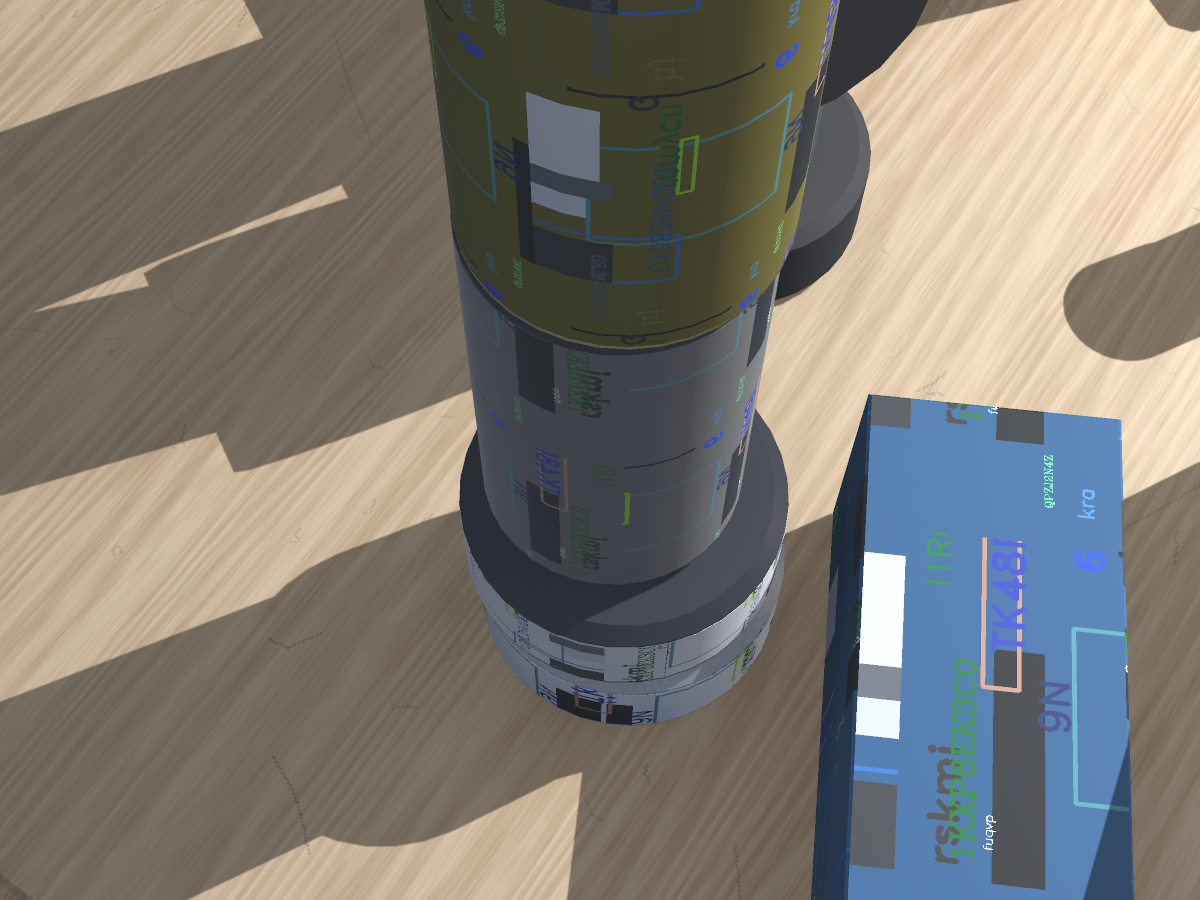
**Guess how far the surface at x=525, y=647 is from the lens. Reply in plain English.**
About 44.9 centimetres.

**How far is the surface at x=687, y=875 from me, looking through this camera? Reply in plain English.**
46.4 centimetres, roughly.

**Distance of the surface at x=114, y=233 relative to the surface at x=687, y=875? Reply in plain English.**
roughly 27.5 centimetres

